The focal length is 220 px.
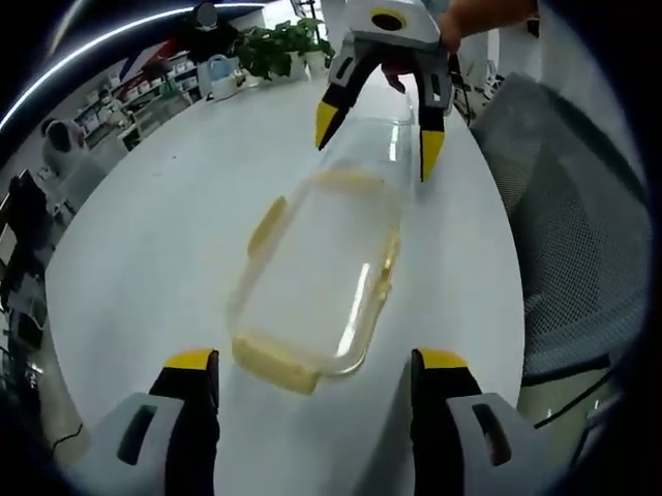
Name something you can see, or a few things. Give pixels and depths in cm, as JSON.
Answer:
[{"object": "container", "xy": [316, 274], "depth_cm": 17.3}]

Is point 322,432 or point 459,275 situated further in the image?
point 459,275

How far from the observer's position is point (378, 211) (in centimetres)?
20.4

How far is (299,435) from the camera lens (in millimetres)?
104

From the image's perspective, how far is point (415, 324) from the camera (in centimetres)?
14.0

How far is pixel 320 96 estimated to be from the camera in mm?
451

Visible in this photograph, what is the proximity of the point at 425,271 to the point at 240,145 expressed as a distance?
352 millimetres

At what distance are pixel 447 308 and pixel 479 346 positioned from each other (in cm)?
4.1

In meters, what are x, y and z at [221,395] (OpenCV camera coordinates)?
(-0.077, 0.107, 0.122)

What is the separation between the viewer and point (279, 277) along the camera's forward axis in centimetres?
17.5

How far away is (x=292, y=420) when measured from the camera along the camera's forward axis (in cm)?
11.1

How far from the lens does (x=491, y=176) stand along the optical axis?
224 mm

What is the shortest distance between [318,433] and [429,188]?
0.812 feet

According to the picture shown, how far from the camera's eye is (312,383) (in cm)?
12.5

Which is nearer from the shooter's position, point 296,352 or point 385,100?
point 296,352

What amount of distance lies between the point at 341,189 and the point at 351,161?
0.06 meters

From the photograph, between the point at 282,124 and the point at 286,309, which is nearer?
the point at 286,309

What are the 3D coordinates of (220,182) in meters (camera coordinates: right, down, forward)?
(-0.148, -0.094, 0.272)
